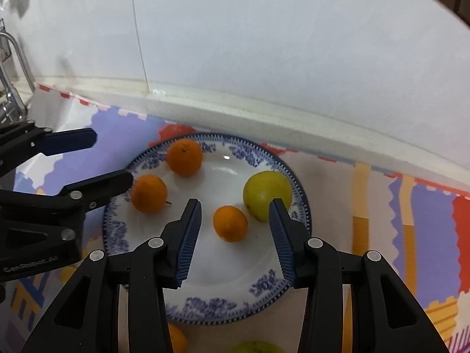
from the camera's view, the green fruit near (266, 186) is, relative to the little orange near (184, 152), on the right.
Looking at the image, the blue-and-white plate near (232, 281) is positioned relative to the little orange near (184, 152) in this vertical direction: down.
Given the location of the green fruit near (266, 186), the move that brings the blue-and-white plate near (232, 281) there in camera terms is 0.030 meters right, 0.085 meters up and 0.023 meters forward.
